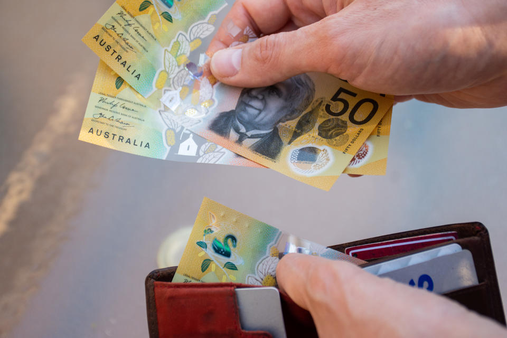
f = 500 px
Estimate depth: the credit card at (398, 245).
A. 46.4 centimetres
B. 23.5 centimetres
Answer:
B
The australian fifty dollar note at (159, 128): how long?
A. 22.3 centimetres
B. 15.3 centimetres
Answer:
B
